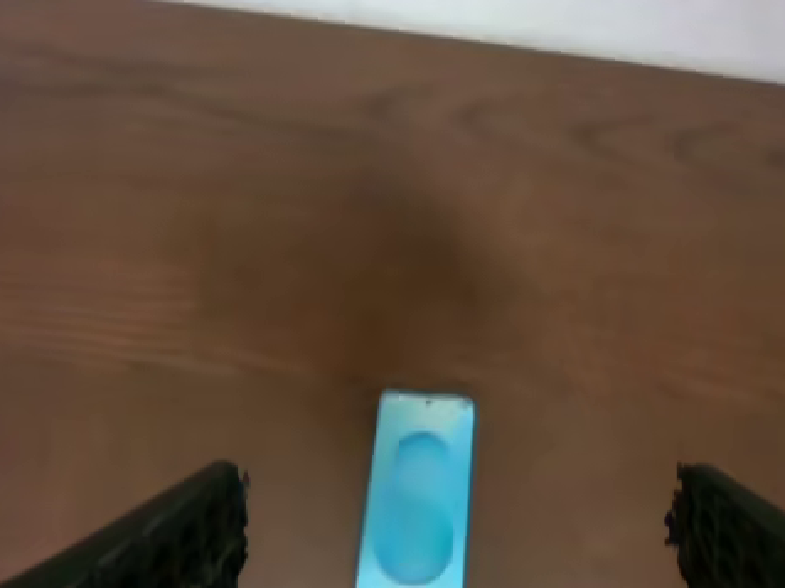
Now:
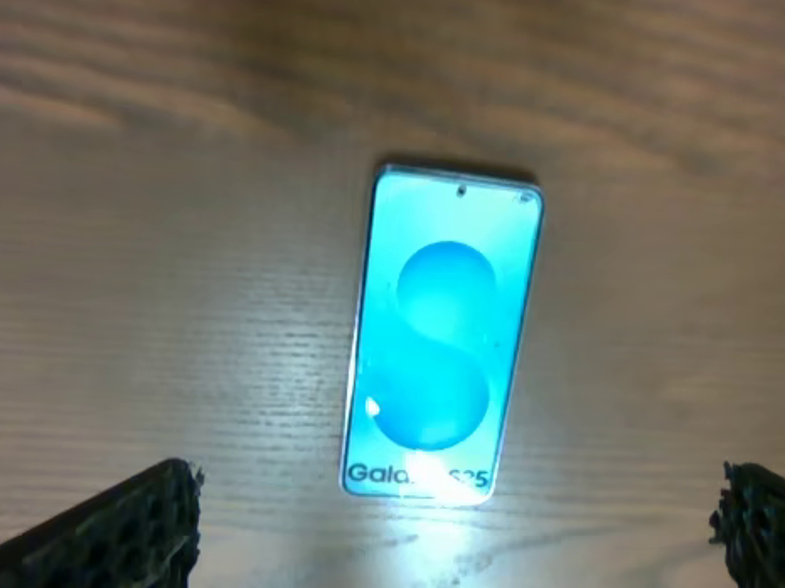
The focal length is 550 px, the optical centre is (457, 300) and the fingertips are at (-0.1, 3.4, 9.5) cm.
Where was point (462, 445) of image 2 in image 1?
[437, 582]
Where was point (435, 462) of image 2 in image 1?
out of view
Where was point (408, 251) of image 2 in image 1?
[398, 439]
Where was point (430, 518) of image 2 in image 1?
out of view
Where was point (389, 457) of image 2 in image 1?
out of view
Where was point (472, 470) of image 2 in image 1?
out of view
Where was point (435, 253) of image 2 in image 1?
[414, 440]
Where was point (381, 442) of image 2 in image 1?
[380, 579]
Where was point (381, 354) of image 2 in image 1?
[381, 510]
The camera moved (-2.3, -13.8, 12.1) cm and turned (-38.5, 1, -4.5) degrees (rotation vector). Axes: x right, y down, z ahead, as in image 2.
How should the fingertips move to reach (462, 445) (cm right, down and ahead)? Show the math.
Same point in image 1: (437, 582)
Lens distortion: small
Corrected for the turn = (437, 582) rotated by (38.5, -1, 4.5) degrees = (423, 187)
Disparity in y = 187 - 445 = -258 px
Pixels from centre = 187 - 300 = -113 px
Depth = (focal length * move down - pixels from centre * move ahead) / disparity = (550 * (-13.8) - (-113) * 12.1) / (-258) = (-7590 - (-1367.3)) / (-258) = -6222.7 / (-258) = 24.1 cm
Right of the camera = (x - centre x) * depth / focal length = (462 - 457) * 24.1 / 550 = 0.2 cm
Down from the camera = (y - centre y) * depth / focal length = (445 - 300) * 24.1 / 550 = 6.4 cm
From the fingertips = (right, down, depth) - fingertips = (0.2, 6.4, 24.1) - (-0.1, 3.4, 9.5) = (0.3, 3.0, 14.6) cm
Would closing now pinch that exact spot? no
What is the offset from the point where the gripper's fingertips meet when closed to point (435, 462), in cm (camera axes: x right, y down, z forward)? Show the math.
Same point in image 1: out of view, so can't triangulate
Estimated depth ~ 24.6 cm
Right of the camera = (x - centre x) * depth / focal length = (435 - 457) * 24.6 / 550 = -1.0 cm
Down from the camera = (y - centre y) * depth / focal length = (462 - 300) * 24.6 / 550 = 7.2 cm
From the fingertips = (right, down, depth) - fingertips = (-1.0, 7.2, 24.6) - (-0.1, 3.4, 9.5) = (-0.9, 3.8, 15.1) cm
Would closing now pinch that exact spot? no
